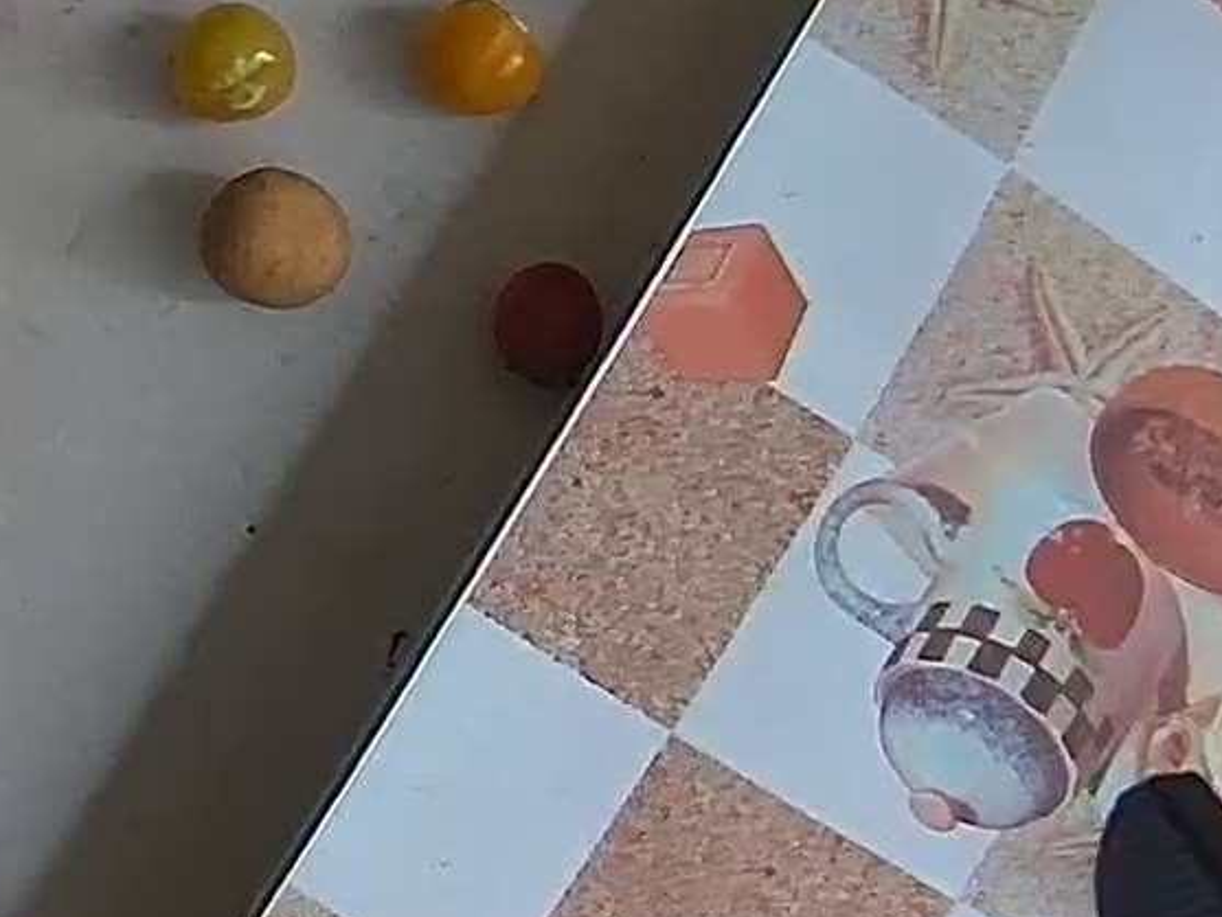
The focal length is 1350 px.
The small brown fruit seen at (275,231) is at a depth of 22.1 centimeters.
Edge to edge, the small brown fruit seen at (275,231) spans 2.5 centimeters.
